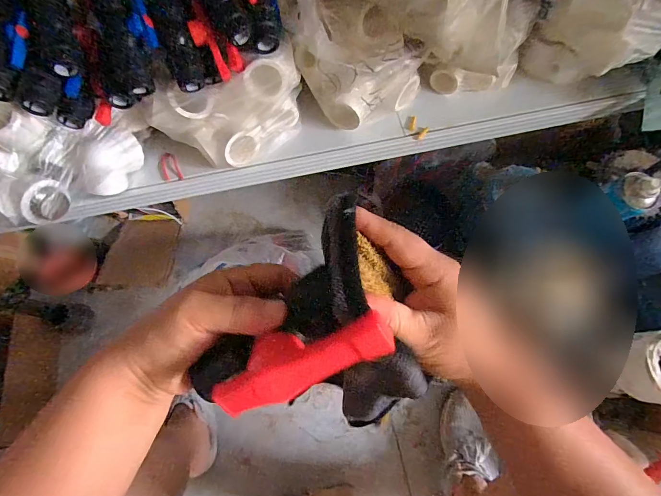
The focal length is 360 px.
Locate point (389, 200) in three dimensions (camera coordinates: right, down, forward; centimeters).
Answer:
(14.2, -11.3, 85.2)

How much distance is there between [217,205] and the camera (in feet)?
2.78

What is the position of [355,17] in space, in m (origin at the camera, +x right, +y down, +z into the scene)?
(0.038, -0.348, 0.539)

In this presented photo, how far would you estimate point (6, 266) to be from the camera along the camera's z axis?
73.6 centimetres

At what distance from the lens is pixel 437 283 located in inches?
8.13

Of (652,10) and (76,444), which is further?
(652,10)

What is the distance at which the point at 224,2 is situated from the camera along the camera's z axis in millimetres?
479

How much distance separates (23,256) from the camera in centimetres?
75.2

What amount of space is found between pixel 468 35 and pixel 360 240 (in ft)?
1.56

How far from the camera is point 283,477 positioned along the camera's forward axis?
69.6 centimetres

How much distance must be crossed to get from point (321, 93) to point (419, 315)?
49.9 cm

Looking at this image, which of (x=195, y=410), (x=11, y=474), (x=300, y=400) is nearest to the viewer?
(x=11, y=474)

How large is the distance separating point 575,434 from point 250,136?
1.789 ft

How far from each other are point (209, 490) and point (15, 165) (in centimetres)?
63.0

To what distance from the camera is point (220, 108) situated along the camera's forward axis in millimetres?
562

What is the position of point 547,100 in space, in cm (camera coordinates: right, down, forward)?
(41.9, -28.6, 68.9)

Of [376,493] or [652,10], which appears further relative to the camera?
[376,493]

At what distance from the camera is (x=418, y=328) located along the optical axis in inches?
7.86

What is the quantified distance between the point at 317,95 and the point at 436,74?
0.22 meters

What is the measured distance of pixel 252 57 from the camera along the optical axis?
525 mm

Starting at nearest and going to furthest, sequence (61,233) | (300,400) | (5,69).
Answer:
(5,69) < (300,400) < (61,233)

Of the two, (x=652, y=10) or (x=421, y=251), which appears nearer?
(x=421, y=251)

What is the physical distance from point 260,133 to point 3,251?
591mm
